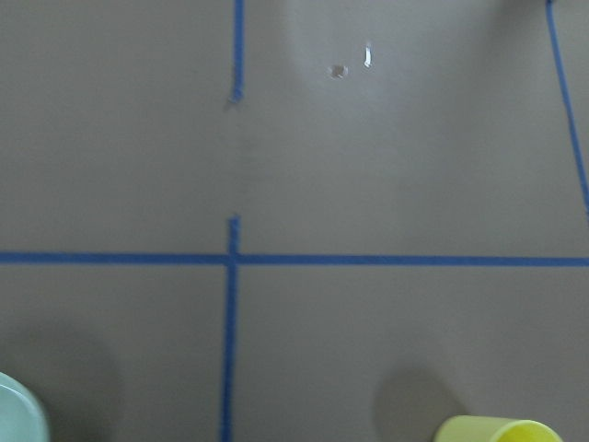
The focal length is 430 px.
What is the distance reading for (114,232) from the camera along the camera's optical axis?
334 millimetres

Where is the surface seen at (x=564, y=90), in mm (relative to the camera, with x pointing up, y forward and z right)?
(155, 499, 316)

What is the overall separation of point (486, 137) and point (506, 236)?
106 millimetres

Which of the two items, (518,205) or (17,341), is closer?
(17,341)

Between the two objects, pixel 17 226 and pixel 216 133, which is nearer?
pixel 17 226

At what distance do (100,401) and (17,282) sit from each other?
0.10 metres

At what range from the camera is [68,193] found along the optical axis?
0.33 meters

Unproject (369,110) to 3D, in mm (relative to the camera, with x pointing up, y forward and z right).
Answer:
(111, 421, 73)

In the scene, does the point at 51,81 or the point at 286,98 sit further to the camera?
the point at 286,98

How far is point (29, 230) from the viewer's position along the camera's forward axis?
31.9 cm

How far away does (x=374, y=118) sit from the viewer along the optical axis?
420 mm

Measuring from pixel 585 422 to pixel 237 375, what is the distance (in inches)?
13.34

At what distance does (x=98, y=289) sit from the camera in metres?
0.32

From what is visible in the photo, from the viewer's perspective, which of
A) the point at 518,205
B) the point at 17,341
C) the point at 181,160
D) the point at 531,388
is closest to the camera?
the point at 17,341

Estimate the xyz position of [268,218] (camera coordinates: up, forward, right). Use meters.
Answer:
(0.004, 0.369, -0.023)

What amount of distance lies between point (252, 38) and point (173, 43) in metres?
0.07

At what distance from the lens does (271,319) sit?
1.150 ft

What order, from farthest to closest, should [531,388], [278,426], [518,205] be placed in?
[518,205] → [531,388] → [278,426]

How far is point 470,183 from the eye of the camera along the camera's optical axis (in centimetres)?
43.3

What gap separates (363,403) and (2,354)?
0.27 metres

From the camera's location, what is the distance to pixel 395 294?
0.38m

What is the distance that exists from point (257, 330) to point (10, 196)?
0.21 meters

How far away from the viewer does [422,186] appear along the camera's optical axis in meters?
0.42
